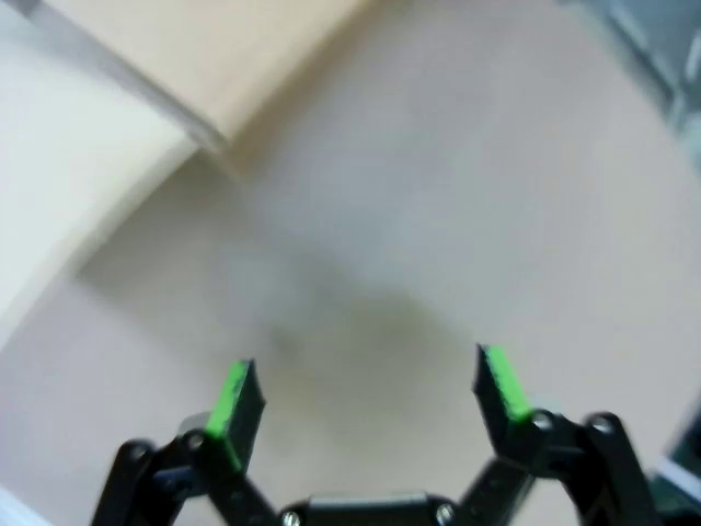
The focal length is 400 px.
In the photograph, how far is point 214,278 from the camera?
0.216 metres

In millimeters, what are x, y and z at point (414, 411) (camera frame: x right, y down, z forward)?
(40, 89, 241)

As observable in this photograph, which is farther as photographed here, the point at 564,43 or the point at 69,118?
the point at 564,43

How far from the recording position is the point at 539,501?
27.0cm

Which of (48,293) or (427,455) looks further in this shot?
(427,455)

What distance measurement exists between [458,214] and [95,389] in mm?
254

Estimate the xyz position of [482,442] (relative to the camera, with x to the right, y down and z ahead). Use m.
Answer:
(0.092, 0.120, 0.252)

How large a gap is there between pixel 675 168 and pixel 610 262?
0.125 m

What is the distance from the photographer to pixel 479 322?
24.1 cm

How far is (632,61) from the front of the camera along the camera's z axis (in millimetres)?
247

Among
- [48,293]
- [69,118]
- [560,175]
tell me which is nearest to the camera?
[69,118]

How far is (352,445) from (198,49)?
0.750ft

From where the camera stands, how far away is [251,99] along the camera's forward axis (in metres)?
0.105

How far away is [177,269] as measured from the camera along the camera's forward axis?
21.3 centimetres

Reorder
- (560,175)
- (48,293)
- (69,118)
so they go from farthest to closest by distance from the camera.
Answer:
(560,175), (48,293), (69,118)

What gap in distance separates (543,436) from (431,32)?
23.9 centimetres

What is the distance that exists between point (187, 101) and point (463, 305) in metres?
0.194

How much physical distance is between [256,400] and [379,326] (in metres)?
0.111

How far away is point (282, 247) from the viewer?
220mm

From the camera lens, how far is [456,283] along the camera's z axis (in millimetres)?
236

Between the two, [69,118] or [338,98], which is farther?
[338,98]

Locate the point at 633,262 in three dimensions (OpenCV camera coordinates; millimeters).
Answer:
(221, -7, 257)

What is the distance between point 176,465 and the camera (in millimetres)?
89
